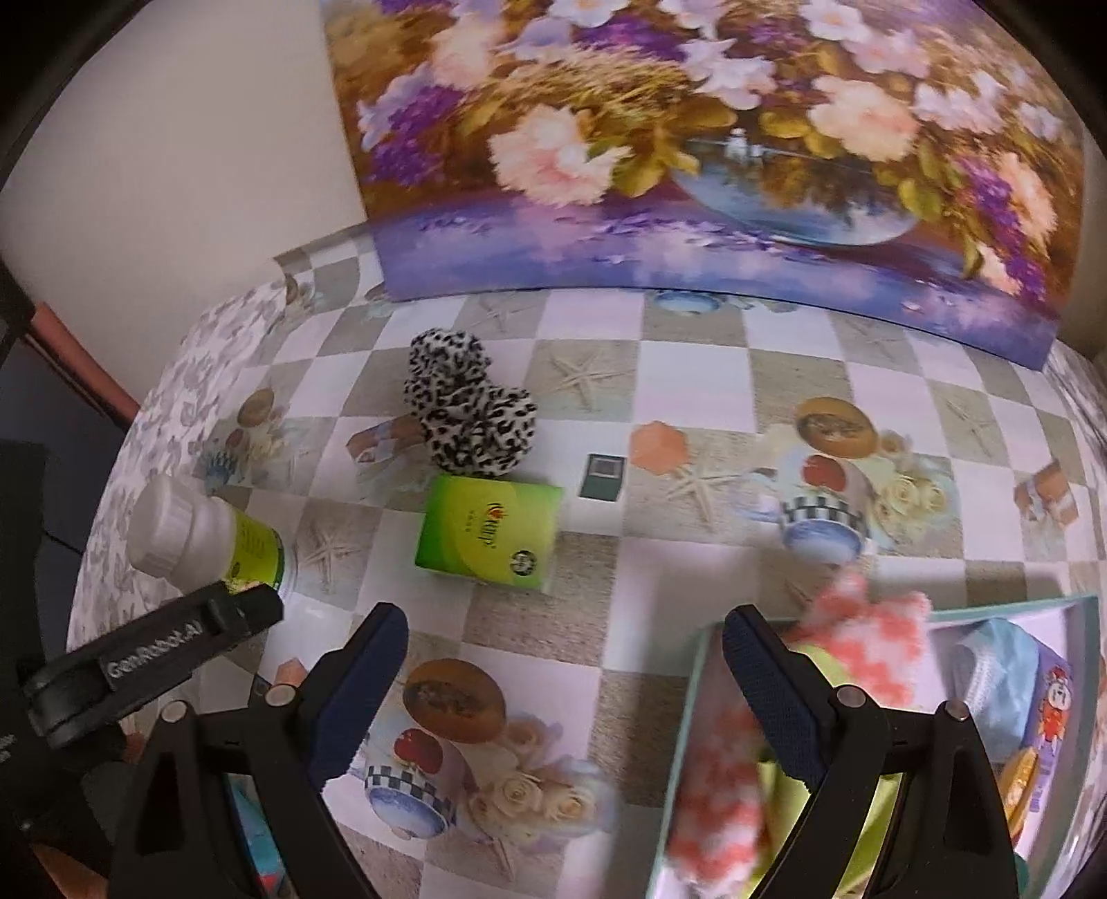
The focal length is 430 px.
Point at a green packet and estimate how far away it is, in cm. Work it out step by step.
Pixel: (488, 533)
Edge pixels: (480, 580), (497, 480)
Size in the image = √((497 - 480)² + (580 - 480)²) = 101 px
Actual size ≈ 4.6 cm
Distance = focal length · actual size / size in the image = 430 · 4.6 / 101 = 19.6 cm
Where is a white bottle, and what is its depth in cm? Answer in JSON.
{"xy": [208, 547], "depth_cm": 15.4}
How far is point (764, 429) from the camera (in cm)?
20.8
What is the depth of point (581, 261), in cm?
26.2
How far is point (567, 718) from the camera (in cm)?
16.6
